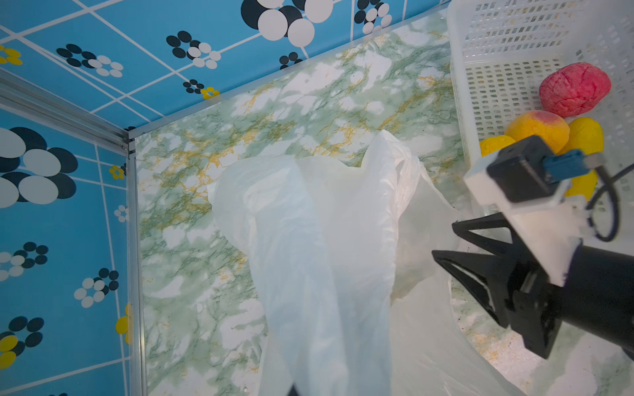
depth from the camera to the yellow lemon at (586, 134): 12.0 inches
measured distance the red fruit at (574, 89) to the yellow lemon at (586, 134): 2.5 inches
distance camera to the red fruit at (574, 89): 12.4 inches
